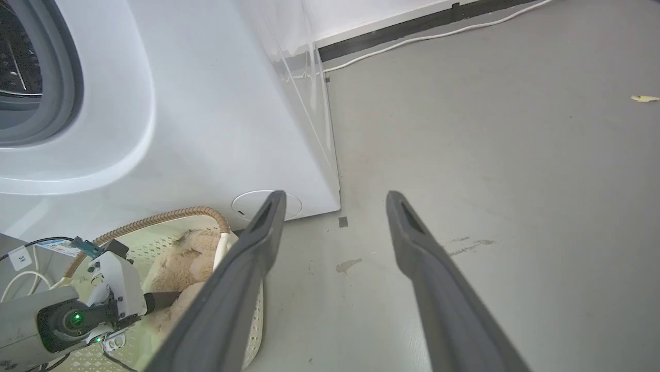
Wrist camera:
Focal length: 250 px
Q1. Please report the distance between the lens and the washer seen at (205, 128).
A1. 10.7 inches

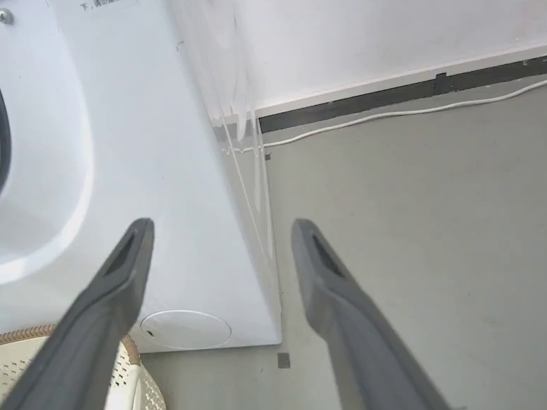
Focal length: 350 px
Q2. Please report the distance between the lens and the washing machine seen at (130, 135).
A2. 8.6 inches

